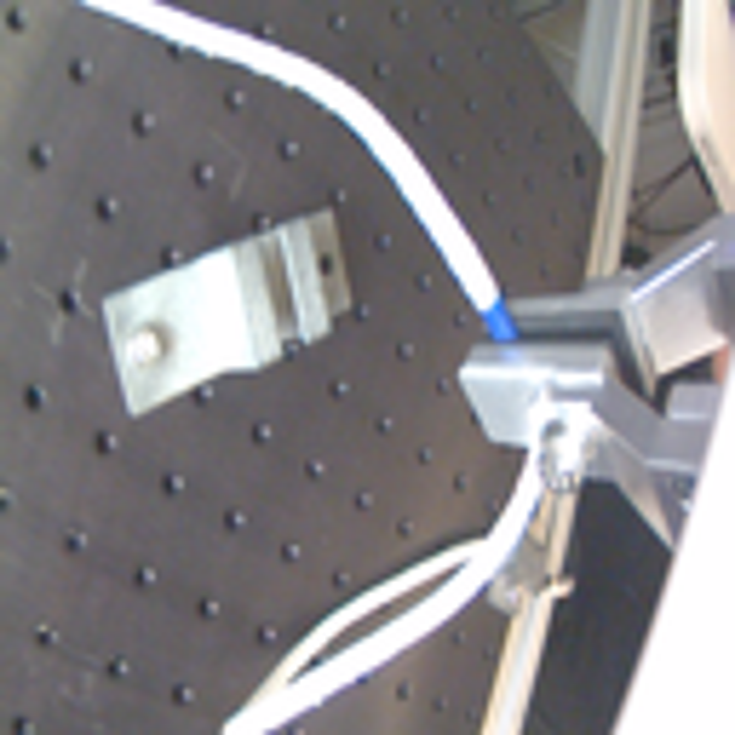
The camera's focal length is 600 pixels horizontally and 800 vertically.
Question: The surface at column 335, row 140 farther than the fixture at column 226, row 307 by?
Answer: 0.046 m

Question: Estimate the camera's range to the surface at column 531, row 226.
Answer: 0.286 m

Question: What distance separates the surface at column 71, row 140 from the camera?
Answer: 0.159 m

